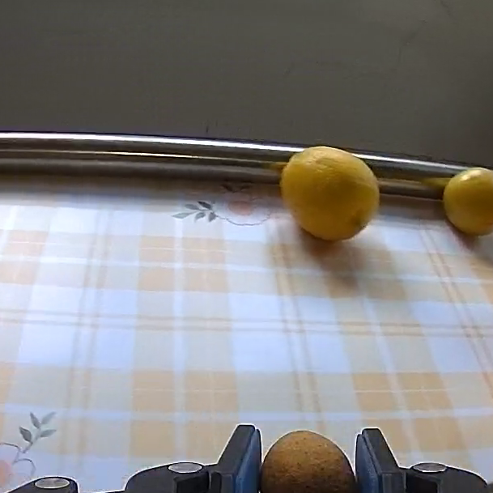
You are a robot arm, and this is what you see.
left or right: which way must the large lemon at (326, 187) shift to be centred horizontally in the frame? Format: JSON Answer: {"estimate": "left"}
I need to know whether the large lemon is too wide for fingers that open to 4 cm. Is it? Format: JSON Answer: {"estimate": true}
